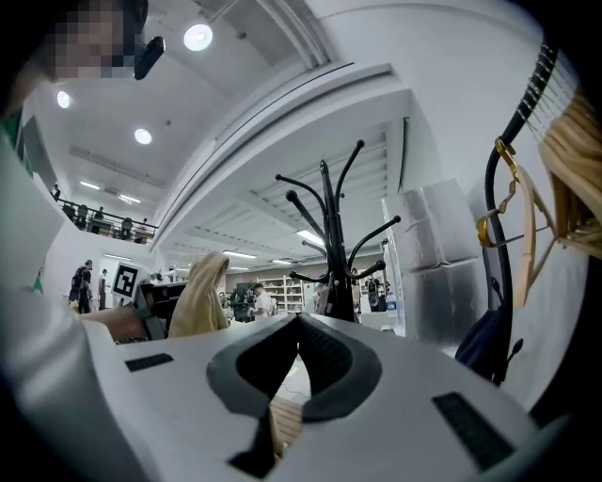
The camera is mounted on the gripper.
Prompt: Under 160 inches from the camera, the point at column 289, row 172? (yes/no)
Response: yes

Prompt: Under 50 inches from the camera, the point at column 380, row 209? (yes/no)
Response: no

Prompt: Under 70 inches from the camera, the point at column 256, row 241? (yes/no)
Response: no

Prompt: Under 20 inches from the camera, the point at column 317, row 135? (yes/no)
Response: no

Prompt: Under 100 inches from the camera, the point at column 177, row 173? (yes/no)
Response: no

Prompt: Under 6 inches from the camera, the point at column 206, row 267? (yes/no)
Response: no

